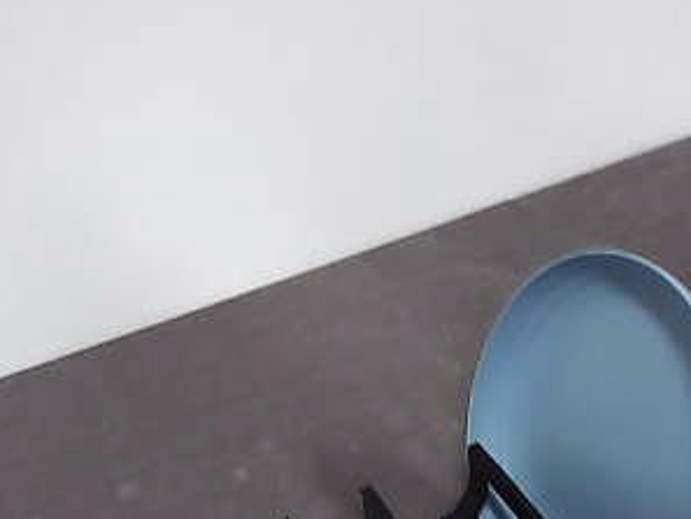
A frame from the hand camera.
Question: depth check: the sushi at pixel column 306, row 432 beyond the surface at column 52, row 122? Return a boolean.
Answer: Can't see any sushi.

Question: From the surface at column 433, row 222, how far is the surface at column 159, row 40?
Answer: 12.0 inches.

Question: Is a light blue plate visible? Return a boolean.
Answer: True

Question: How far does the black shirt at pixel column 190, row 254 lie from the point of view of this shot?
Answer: No black shirt in view.

